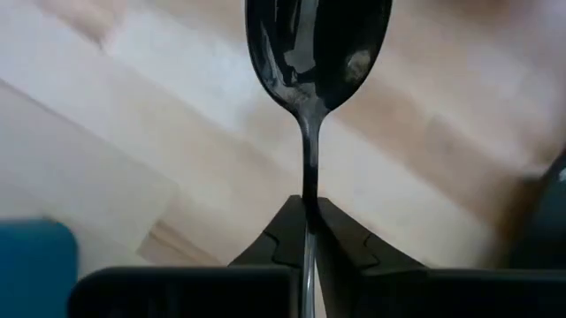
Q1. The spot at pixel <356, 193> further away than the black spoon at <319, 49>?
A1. yes

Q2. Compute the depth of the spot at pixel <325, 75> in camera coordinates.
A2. 91 millimetres

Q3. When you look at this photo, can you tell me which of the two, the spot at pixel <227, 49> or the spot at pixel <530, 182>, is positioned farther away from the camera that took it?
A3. the spot at pixel <530, 182>

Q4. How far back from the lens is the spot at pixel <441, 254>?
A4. 193 millimetres

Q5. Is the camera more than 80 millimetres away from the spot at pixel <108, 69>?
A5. yes

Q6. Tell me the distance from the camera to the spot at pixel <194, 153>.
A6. 169 millimetres

